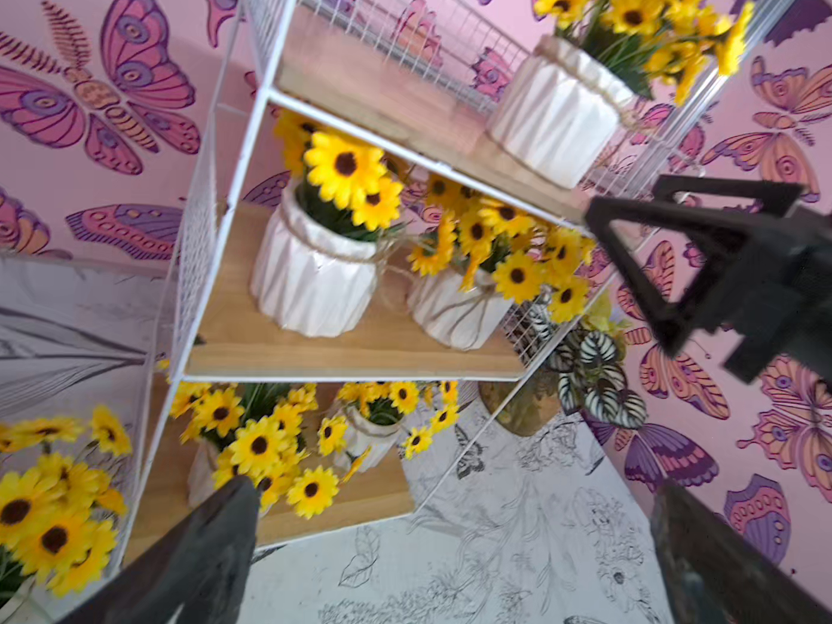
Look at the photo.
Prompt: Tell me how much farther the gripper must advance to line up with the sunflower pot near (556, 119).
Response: Looks like 23.9 cm.

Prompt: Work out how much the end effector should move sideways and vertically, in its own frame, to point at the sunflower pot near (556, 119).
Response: Move 7.1 cm right and 5.0 cm up.

